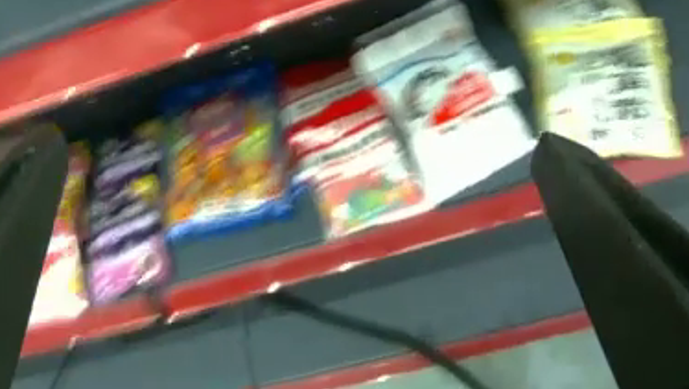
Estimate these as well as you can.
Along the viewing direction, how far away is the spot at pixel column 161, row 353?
111 cm
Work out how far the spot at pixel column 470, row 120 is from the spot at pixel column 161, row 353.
72 cm
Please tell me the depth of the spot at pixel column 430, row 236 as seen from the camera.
74 cm
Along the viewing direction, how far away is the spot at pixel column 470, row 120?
73 cm
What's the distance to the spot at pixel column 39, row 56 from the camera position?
38 cm
